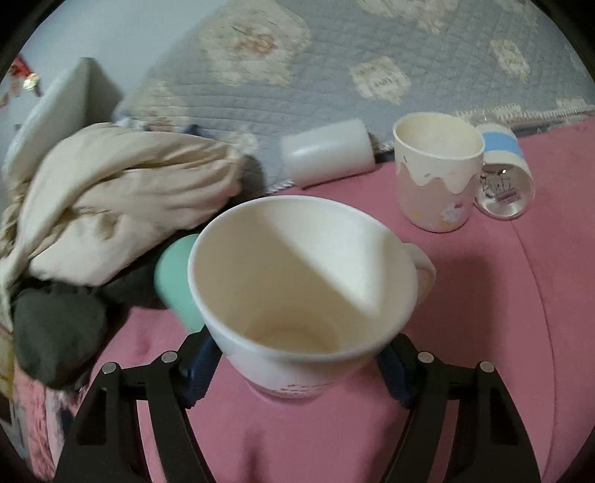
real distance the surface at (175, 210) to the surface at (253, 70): 0.283 metres
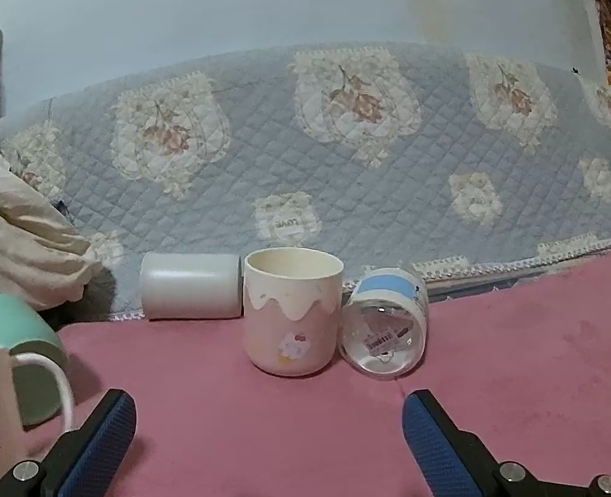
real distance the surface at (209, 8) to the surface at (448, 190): 0.516 metres
